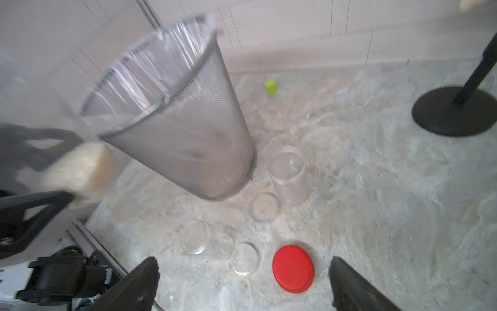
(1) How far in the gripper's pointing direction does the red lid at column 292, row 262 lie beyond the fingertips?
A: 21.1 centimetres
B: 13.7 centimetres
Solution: B: 13.7 centimetres
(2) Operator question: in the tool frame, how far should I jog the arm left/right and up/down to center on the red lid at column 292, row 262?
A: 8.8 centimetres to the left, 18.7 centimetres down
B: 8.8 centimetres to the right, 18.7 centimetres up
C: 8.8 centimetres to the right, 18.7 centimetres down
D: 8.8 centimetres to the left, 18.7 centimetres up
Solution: C: 8.8 centimetres to the right, 18.7 centimetres down
